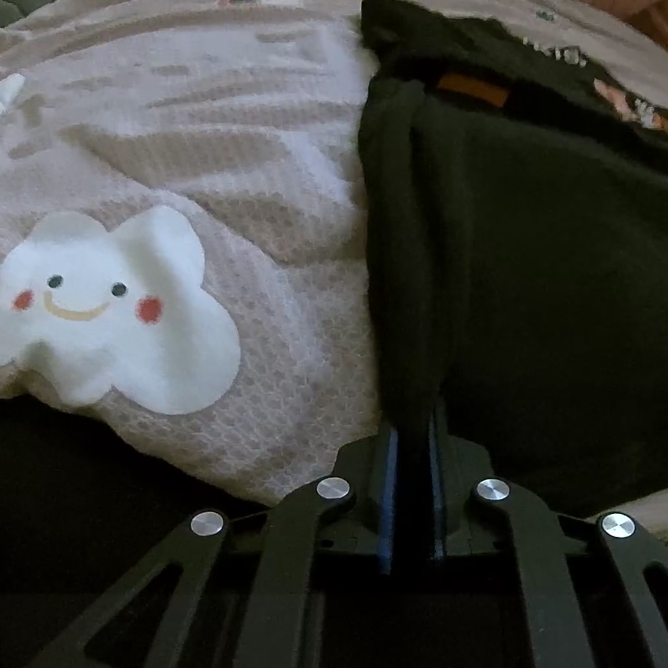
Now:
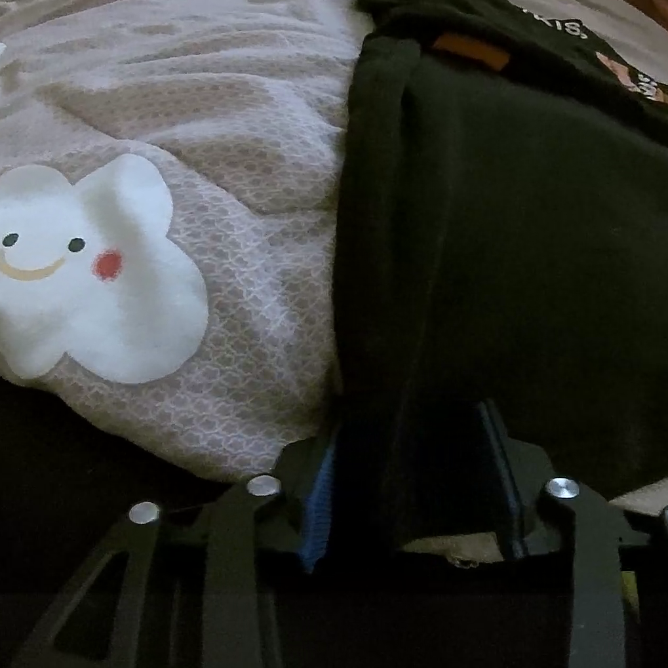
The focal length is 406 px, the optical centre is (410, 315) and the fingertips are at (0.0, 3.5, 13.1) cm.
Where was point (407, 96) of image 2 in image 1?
[415, 139]
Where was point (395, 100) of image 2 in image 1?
[402, 148]
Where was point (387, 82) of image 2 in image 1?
[394, 130]
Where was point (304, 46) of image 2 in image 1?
[315, 91]
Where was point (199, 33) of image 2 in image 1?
[214, 76]
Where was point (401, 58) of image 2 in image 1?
[407, 100]
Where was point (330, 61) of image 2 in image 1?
[340, 107]
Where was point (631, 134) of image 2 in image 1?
[629, 163]
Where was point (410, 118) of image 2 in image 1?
[416, 165]
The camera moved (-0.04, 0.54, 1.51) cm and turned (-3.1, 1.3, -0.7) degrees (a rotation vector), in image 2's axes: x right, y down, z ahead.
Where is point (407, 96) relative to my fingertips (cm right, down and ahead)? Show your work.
In image 1: (415, 139)
Lens distortion: too large to triangulate
Depth ≈ 15.0 cm
Right of the camera ≈ -0.1 cm
Down from the camera ≈ -9.0 cm
From the fingertips = (right, down, depth) − fingertips = (-0.1, -9.0, 15.0) − (0.0, 3.5, 13.1) = (-0.1, -12.5, 1.9) cm
Between the fingers? no
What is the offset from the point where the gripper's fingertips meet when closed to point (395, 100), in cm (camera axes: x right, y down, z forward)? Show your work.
In image 1: (402, 148)
Lens distortion: too large to triangulate
Depth ≈ 14.5 cm
Right of the camera ≈ -0.6 cm
Down from the camera ≈ -8.5 cm
From the fingertips = (right, down, depth) − fingertips = (-0.6, -8.5, 14.5) − (0.0, 3.5, 13.1) = (-0.6, -12.0, 1.4) cm
Between the fingers? no
